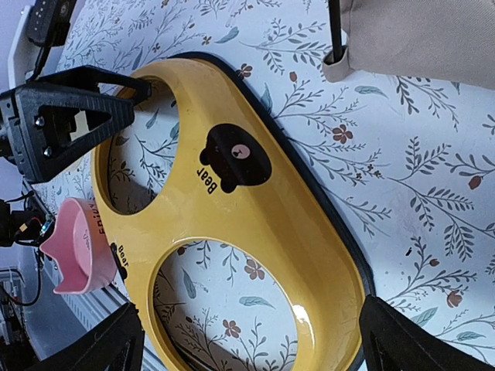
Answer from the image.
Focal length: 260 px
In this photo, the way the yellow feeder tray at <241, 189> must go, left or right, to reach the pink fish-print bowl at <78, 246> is left.
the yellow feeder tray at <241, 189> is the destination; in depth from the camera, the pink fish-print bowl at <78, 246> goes closer
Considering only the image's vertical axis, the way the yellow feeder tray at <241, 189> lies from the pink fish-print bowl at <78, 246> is up.
